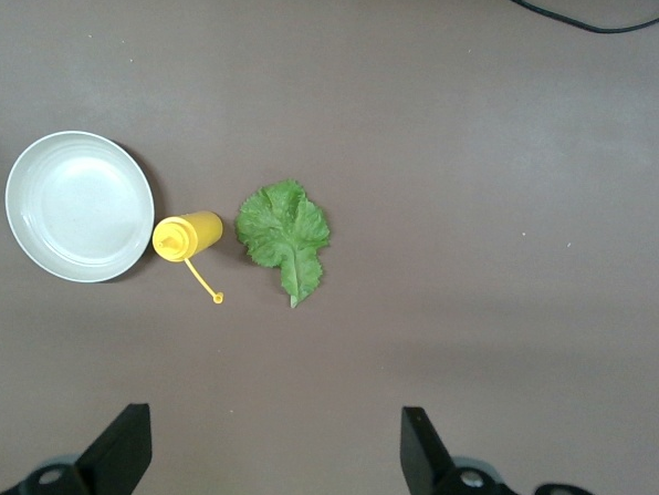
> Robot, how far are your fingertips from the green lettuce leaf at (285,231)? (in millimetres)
About 418 millimetres
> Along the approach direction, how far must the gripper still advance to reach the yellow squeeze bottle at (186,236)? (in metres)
About 0.282 metres
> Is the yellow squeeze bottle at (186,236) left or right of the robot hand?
Left
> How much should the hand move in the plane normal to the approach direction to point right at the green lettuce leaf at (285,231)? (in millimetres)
Left: 15 millimetres / up: 51 millimetres
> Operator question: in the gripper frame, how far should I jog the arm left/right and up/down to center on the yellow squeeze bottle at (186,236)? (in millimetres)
Left: 111 millimetres / up: 53 millimetres
